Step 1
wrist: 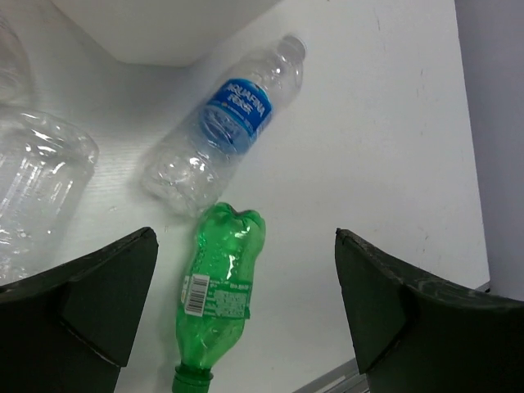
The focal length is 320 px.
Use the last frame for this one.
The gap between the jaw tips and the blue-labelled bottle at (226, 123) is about 152 mm.
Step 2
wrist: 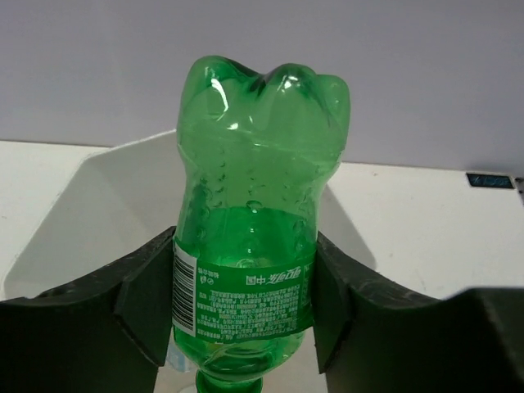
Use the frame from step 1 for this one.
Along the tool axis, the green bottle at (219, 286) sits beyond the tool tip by 25 mm.
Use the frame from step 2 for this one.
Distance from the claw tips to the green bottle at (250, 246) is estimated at 41 mm.
